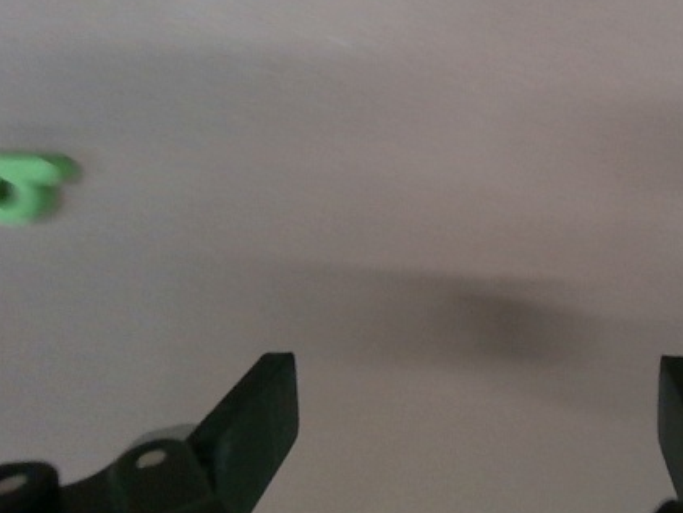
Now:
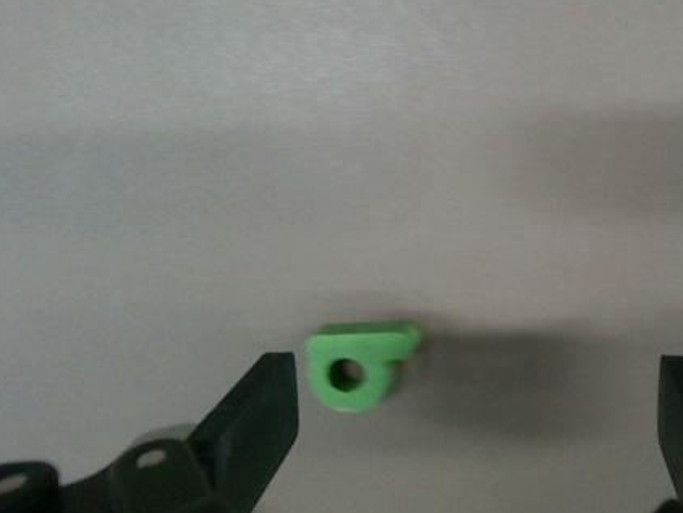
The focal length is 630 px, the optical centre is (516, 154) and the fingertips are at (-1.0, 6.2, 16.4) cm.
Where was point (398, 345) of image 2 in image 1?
[44, 172]
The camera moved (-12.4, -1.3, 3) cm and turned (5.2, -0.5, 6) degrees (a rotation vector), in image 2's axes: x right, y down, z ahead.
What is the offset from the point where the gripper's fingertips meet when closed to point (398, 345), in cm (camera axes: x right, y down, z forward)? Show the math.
Same point in image 1: (44, 172)
Lens distortion: small
With the camera's turn undone = (44, 172) rotated by (-5.2, 0.5, -6) degrees = (55, 278)
Disparity in x = 55 - 398 = -343 px
Pixels from centre = 55 - 516 = -461 px
Depth = (focal length * move right - pixels from centre * move ahead) / disparity = (630 * (-12.4) - (-461) * 3) / (-343) = (-7812 - (-1383)) / (-343) = -6429 / (-343) = 18.7 cm
Right of the camera = (x - centre x) * depth / focal length = (398 - 516) * 18.7 / 630 = -3.5 cm
Down from the camera = (y - centre y) * depth / focal length = (345 - 154) * 18.7 / 630 = 5.7 cm
Offset = (right, down, depth) - fingertips = (-3.5, 5.7, 18.7) - (-1.0, 6.2, 16.4) = (-2.5, -0.5, 2.3) cm
Between the fingers? no
